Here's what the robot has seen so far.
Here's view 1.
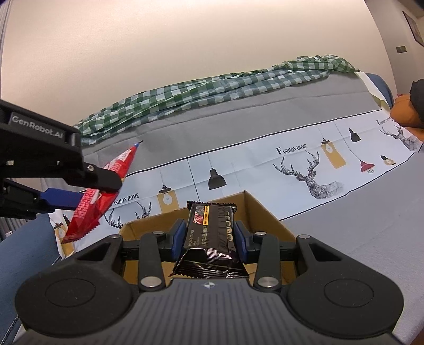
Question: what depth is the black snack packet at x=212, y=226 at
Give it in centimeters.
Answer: ~12.8 centimetres

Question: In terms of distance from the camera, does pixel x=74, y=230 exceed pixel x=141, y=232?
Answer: No

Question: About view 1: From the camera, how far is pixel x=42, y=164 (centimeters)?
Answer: ~8.9 centimetres

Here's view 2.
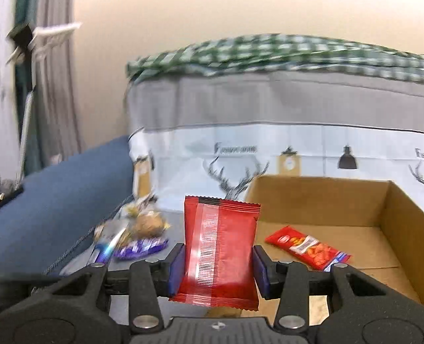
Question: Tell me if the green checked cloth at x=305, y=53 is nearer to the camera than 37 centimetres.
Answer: No

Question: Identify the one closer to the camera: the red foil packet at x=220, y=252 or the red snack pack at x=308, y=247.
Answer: The red foil packet

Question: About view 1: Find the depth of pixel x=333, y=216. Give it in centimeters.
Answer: ~43.2 centimetres

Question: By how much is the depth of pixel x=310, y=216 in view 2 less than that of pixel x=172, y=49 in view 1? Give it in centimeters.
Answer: 30.9 centimetres

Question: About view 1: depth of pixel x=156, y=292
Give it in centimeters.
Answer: ~5.1 centimetres

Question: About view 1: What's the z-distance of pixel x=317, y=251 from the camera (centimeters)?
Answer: ~7.5 centimetres

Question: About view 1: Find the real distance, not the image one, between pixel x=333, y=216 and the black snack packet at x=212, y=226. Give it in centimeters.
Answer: ~44.6 centimetres

